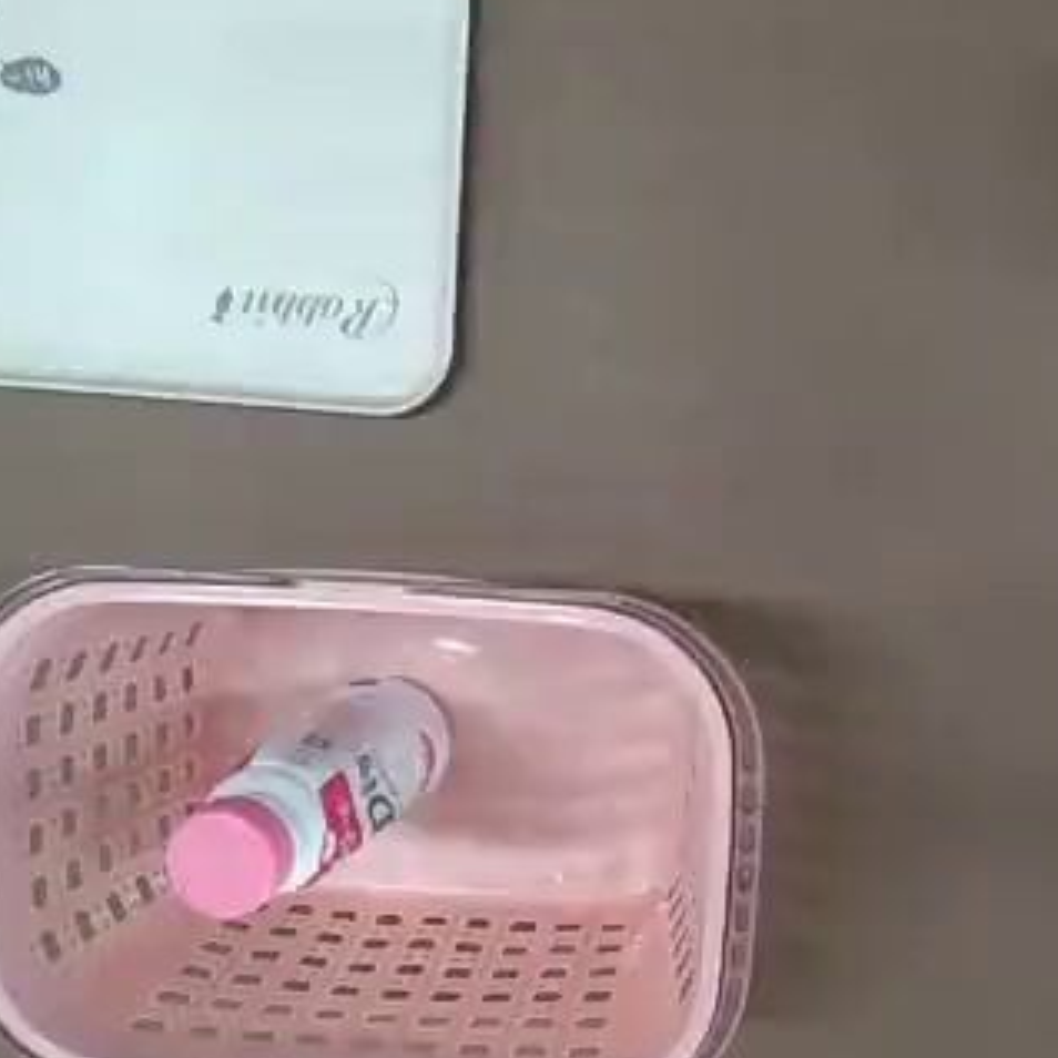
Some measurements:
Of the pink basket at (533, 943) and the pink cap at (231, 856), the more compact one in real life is the pink cap.
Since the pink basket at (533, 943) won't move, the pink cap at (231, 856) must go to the right in the image to meet it.
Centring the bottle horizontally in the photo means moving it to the right.
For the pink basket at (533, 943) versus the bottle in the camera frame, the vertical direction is down.
